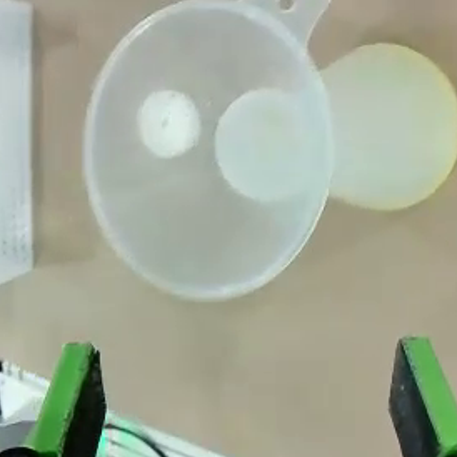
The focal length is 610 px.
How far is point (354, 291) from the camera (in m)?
0.413
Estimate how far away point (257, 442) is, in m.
0.484
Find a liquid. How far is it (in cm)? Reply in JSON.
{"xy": [407, 129], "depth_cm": 36.3}
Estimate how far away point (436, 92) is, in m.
0.350
